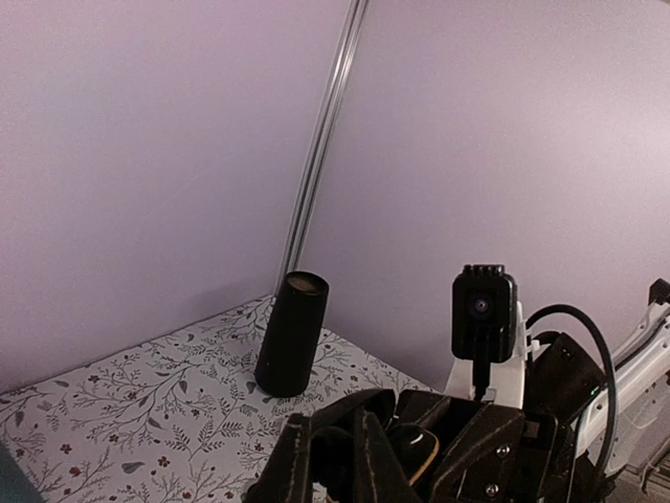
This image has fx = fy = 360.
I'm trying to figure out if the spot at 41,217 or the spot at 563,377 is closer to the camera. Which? the spot at 563,377
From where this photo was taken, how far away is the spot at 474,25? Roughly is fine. 58 cm
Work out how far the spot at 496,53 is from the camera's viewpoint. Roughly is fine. 57 cm
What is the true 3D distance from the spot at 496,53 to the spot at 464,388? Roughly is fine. 64 cm
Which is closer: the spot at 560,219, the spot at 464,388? the spot at 464,388
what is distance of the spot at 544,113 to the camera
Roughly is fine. 55 cm
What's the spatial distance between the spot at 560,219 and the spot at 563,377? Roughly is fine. 46 cm
